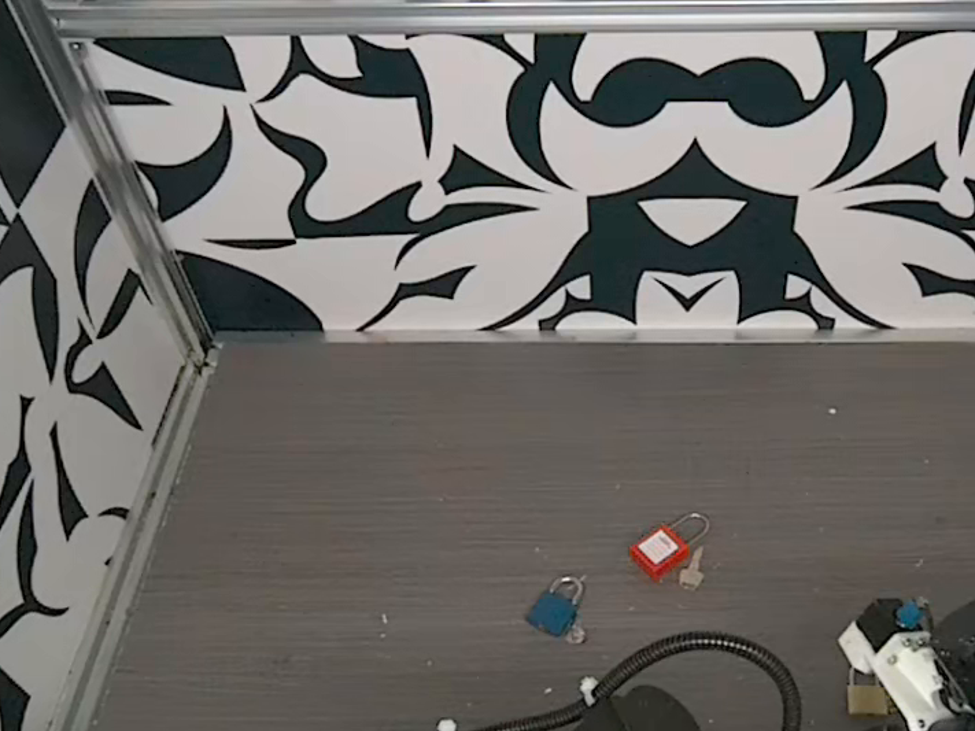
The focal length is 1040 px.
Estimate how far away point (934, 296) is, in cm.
124.7
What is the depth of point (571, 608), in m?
1.00
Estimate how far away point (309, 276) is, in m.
1.22
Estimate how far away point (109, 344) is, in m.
1.09
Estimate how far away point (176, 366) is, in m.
1.27
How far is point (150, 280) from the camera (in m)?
1.18
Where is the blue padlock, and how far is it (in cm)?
(554, 610), 99.8 cm
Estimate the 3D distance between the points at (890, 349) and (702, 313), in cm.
23.6
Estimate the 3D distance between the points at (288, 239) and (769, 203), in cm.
54.2
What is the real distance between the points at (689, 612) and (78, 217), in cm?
73.0
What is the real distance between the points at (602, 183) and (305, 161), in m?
0.32
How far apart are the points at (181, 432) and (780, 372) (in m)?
0.71
